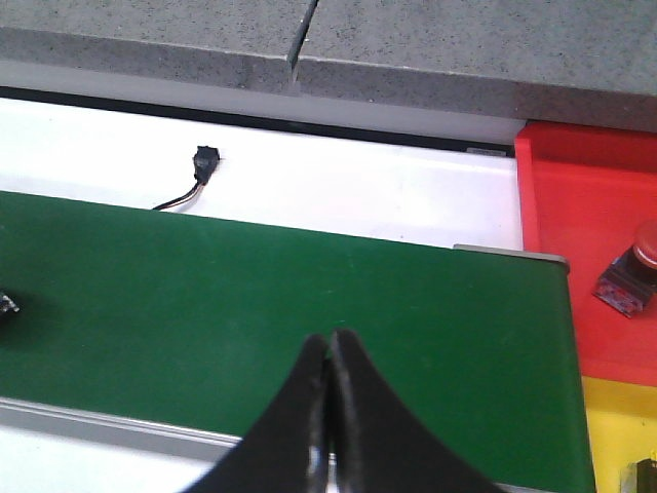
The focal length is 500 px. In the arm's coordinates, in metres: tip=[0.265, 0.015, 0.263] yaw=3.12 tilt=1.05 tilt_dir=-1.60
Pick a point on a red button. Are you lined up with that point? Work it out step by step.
Red button: at (647, 231)
Where the gripper would land if lowered vertically: below the picture
Gap right in the picture ≈ 0.221 m
Gap up in the picture ≈ 0.179 m
Picture right, in the arm's axes = (cos(yaw), sin(yaw)) = (cos(3.12), sin(3.12)) = (-1.000, 0.022)
Picture up, in the arm's axes = (-sin(yaw), cos(yaw)) = (-0.022, -1.000)
Move = gap right · picture right + gap up · picture up = 0.221 · (-1.000, 0.022) + 0.179 · (-0.022, -1.000) = (-0.225, -0.174) m
Target = tip + move = (0.265, 0.015) + (-0.225, -0.174) = (0.040, -0.159) m
Distance to move = √((-0.225)² + (-0.174)²) = 0.284 m
Lined up (within 0.02 m)? 0.284 ≥ 0.02, so no
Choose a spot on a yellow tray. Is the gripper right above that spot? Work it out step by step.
Yellow tray: at (621, 410)
Where the gripper would land if lowered vertically: below the picture
Gap right in the picture ≈ 0.197 m
Gap up in the picture ≈ 0.080 m
Picture right, in the arm's axes = (cos(yaw), sin(yaw)) = (cos(3.12), sin(3.12)) = (-1.000, 0.022)
Picture up, in the arm's axes = (-sin(yaw), cos(yaw)) = (-0.022, -1.000)
Move = gap right · picture right + gap up · picture up = 0.197 · (-1.000, 0.022) + 0.080 · (-0.022, -1.000) = (-0.199, -0.076) m
Target = tip + move = (0.265, 0.015) + (-0.199, -0.076) = (0.066, -0.061) m
Distance to move = √((-0.199)² + (-0.076)²) = 0.213 m
Lined up (within 0.02 m)? 0.213 ≥ 0.02, so no
